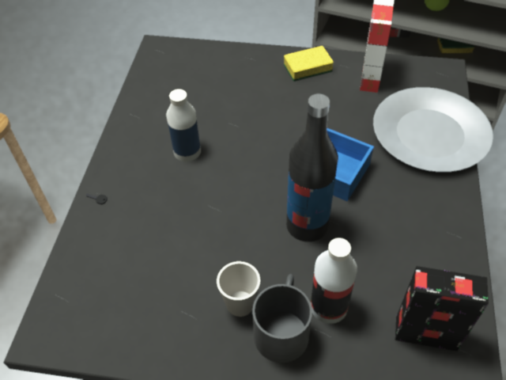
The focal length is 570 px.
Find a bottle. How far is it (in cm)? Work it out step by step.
Position in the image: (311, 176)
Edge pixels: (288, 166), (336, 169)
Apparent span = √((336 - 288)² + (169 - 166)²) = 48 px
Real span ≈ 7.3 cm
Depth = focal length × real span / apparent span = 570 × 7.3 / 48 = 86.7 cm
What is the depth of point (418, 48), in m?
1.940
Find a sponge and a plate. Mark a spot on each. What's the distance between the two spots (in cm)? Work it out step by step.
Sponge: at (308, 63), depth ≈ 126.3 cm
Plate: at (432, 129), depth ≈ 116.8 cm
Offset in the image plane ≈ 28.9 cm
Depth offset = 126.3 - 116.8 = 9.5 cm
Straight-line distance = √(offset in the image plane² + depth offset²) = √(28.9² + 9.5²) = 30.4 cm
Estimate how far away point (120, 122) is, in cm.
120.5
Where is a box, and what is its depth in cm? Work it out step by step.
Position in the image: (440, 308)
Edge pixels: (403, 302), (480, 315)
Apparent span = √((480 - 403)² + (315 - 302)²) = 78 px
Real span ≈ 10.6 cm
Depth = focal length × real span / apparent span = 570 × 10.6 / 78 = 77.5 cm
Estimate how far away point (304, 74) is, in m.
1.264
